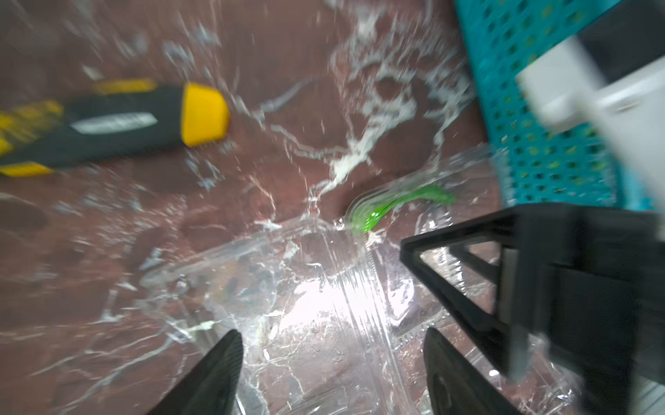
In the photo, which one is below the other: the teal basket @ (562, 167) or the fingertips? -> The fingertips appear below the teal basket @ (562, 167) in the photo.
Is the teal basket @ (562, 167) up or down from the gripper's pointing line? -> In the gripper's frame, the vertical direction toward the teal basket @ (562, 167) is up.
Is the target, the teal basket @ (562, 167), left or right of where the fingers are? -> From the hand's current position, the teal basket @ (562, 167) is to the right.
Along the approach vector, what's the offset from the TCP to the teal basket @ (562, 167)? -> Ignoring sideways offset, the teal basket @ (562, 167) is ahead of the fingertips along the gripper's pointing direction by 4.4 inches.
